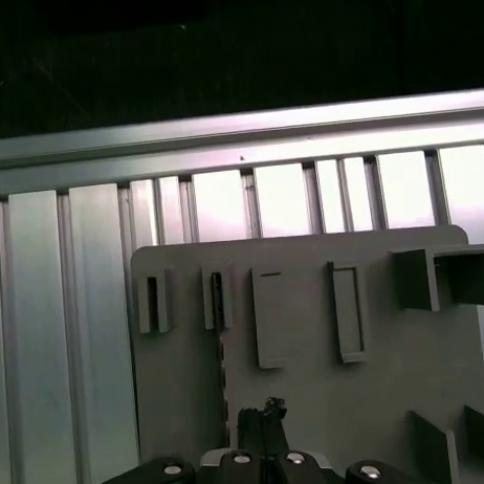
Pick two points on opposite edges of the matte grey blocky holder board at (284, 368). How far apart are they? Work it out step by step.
Real span ≈ 21.0 cm
Edges: (135, 378), (481, 355)
Span in the image = √((481 - 135)² + (378 - 355)²) = 347 px
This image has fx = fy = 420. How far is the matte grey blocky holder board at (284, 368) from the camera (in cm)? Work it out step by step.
Distance from the camera = focal length · real span / span in the image = 420 · 21.0 / 347 = 25.4 cm
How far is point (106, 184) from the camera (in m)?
0.263
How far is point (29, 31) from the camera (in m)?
1.080
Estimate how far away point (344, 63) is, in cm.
105.2
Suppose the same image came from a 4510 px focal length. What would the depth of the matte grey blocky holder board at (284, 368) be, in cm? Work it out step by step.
Distance from the camera = focal length · real span / span in the image = 4510 · 21.0 / 347 = 272.9 cm
